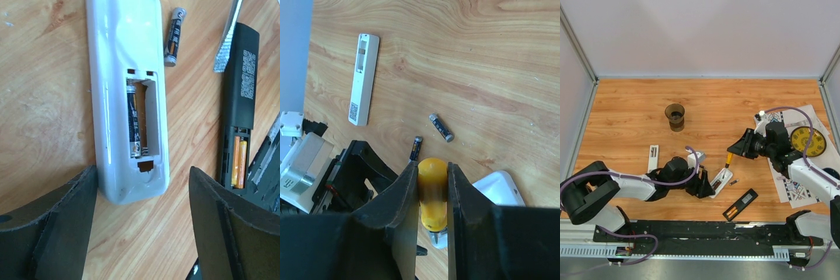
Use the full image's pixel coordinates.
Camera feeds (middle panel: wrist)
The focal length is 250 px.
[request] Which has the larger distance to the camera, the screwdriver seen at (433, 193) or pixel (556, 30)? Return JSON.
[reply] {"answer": "pixel (556, 30)"}
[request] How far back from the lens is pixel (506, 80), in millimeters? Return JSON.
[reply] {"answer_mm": 239}
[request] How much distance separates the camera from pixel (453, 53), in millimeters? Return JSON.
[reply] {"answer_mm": 289}
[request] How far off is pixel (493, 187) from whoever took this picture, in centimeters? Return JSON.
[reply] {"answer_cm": 23.9}
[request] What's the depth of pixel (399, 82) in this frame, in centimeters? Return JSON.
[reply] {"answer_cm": 36.9}
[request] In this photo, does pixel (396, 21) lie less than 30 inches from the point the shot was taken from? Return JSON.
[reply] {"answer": true}
